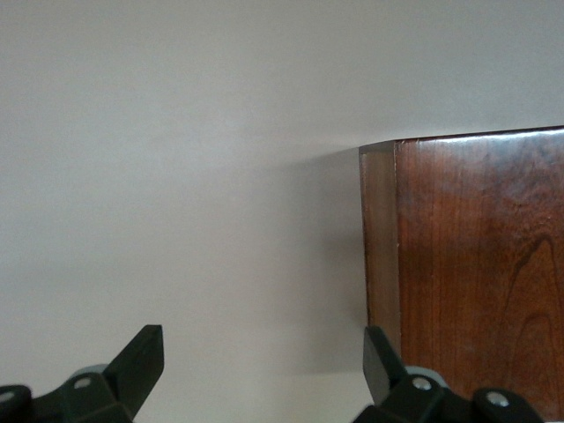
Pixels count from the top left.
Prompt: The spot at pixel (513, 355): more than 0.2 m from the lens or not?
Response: yes

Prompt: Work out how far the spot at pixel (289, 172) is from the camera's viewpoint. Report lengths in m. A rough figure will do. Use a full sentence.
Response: The distance between the camera and the spot at pixel (289, 172) comes out to 0.58 m.

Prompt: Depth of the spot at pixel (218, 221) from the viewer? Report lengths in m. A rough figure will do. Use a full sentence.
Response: From where the picture was taken, the spot at pixel (218, 221) is about 0.60 m away.

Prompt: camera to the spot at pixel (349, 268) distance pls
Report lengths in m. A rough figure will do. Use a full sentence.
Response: The estimated depth of the spot at pixel (349, 268) from the camera is 0.60 m.

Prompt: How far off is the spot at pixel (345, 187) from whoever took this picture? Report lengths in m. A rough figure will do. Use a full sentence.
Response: The camera is separated from the spot at pixel (345, 187) by 0.58 m.

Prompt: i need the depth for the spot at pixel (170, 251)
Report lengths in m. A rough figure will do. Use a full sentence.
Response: In this image, the depth of the spot at pixel (170, 251) is roughly 0.61 m.

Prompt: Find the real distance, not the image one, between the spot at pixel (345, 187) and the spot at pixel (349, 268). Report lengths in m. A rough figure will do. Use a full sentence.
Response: The direct distance between the spot at pixel (345, 187) and the spot at pixel (349, 268) works out to 0.14 m.

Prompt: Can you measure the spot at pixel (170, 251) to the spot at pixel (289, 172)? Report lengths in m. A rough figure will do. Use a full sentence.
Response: The actual distance between the spot at pixel (170, 251) and the spot at pixel (289, 172) is close to 0.26 m.

